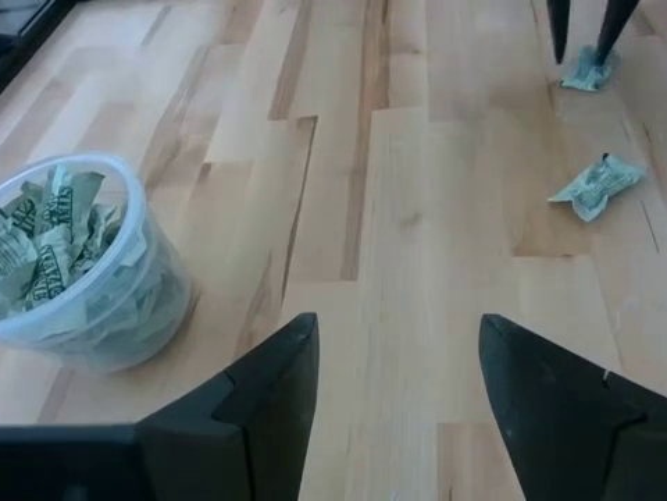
<question>i need the depth for pixel 320,391
[1] 4.7 inches
[2] 17.3 inches
[3] 9.0 inches
[4] 33.3 inches</question>
<answer>3</answer>
<question>What's the z-distance of pixel 489,355 from the camera?
[1] 3.8 inches
[2] 0.4 inches
[3] 1.8 inches
[4] 0.9 inches</question>
<answer>1</answer>
<question>Looking at this photo, what's the depth of pixel 399,45?
[1] 32.6 inches
[2] 68.7 inches
[3] 15.5 inches</question>
<answer>3</answer>
<question>What's the length of the vector from pixel 553,281 to pixel 381,433?
[1] 2.2 inches
[2] 10.2 inches
[3] 1.0 inches
[4] 4.7 inches</question>
<answer>4</answer>
<question>Which lies at the greater depth: pixel 274,125 or pixel 553,281?
[1] pixel 274,125
[2] pixel 553,281</question>
<answer>1</answer>
<question>Find the depth of pixel 136,319.
[1] 9.0 inches
[2] 16.3 inches</question>
<answer>1</answer>
